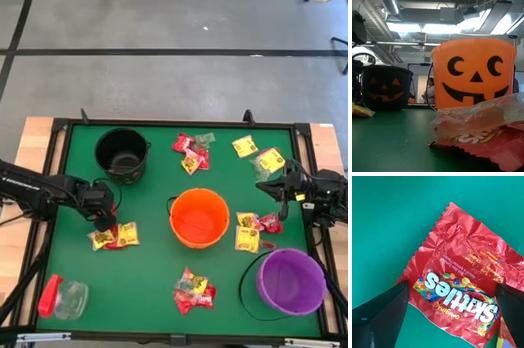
How far off is the red packet at (422, 279) from whoever took this picture? (Unit: mm) -> 101 millimeters
i need the depth for the spot at pixel (456, 209)
(Unit: mm) -> 96 millimeters
Depth check: which is nearer the camera, the spot at pixel (383, 297) or the spot at pixel (354, 298)? -> The spot at pixel (383, 297)
What distance separates the spot at pixel (513, 260) from the camera? (Unit: mm) -> 101 millimeters
Along the viewing direction, how far away is the spot at pixel (415, 207)? (Unit: mm) -> 96 millimeters
